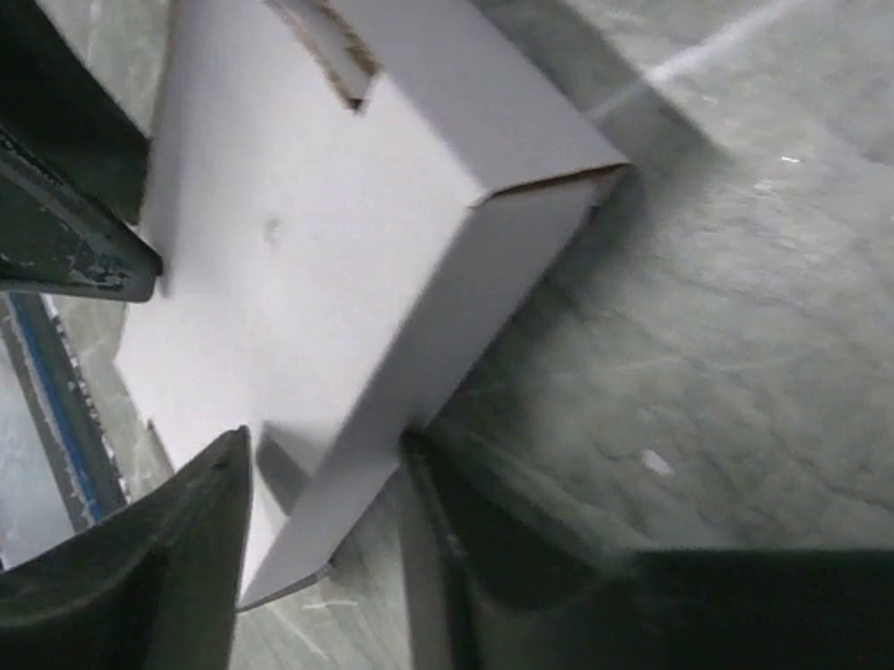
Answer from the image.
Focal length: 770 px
Give the depth of the box at [381, 173] relative to the camera.
a: 4 in
b: 2 in
a
Does the ray from the fingers go within 1.5 in of the box at [381, 173]?
a: No
b: Yes
a
